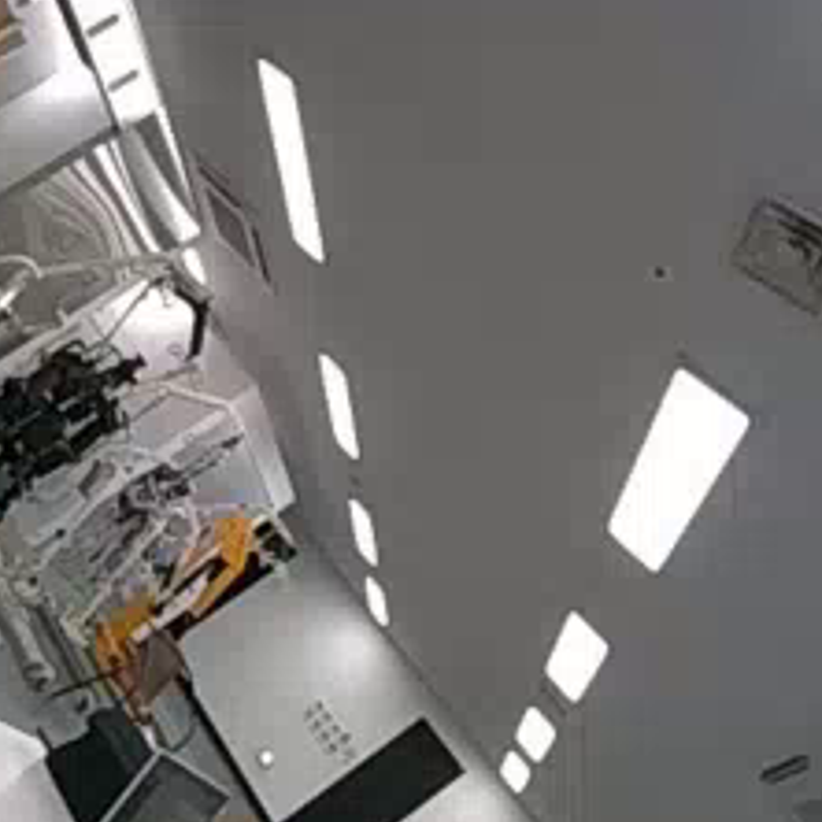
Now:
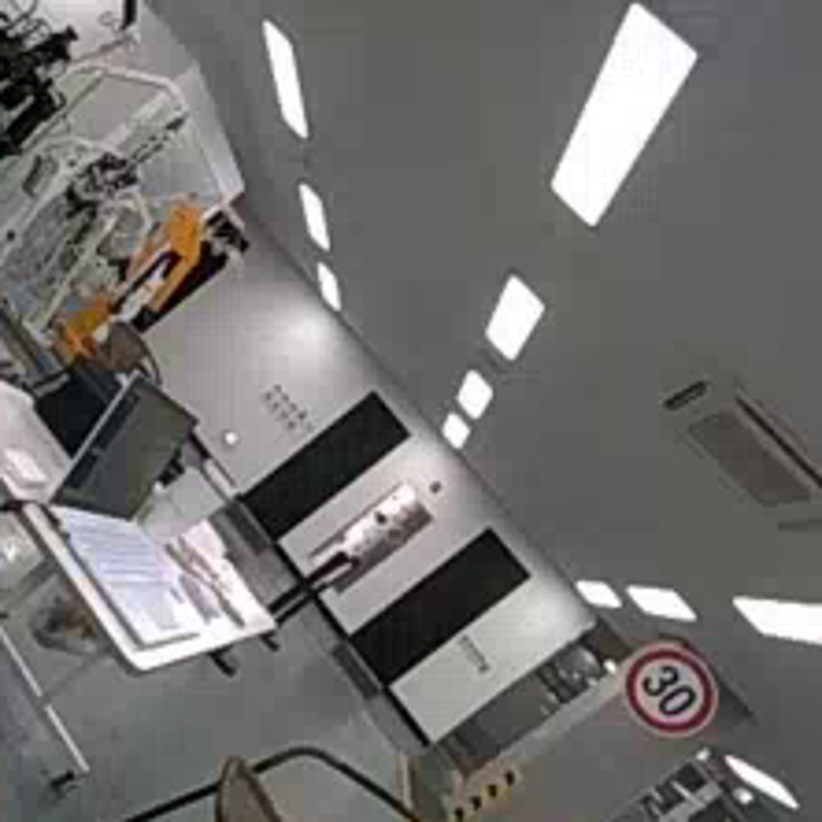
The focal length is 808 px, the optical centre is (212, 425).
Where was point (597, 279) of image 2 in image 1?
[666, 627]
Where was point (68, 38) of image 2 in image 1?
[137, 365]
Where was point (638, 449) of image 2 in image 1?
out of view
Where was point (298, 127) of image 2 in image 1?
[349, 449]
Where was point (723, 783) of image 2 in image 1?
out of view
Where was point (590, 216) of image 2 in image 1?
[651, 562]
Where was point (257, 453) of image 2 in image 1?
[294, 778]
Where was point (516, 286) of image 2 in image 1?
[577, 625]
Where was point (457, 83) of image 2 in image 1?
[505, 423]
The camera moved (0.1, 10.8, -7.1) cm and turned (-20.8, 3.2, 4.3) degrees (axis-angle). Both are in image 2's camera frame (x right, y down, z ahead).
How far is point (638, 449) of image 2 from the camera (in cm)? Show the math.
In image 1: out of view, so can't triangulate
Depth by eye ≈ 486.6 cm
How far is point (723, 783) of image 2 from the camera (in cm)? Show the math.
In image 1: out of view, so can't triangulate
Depth by eye ≈ 853.4 cm
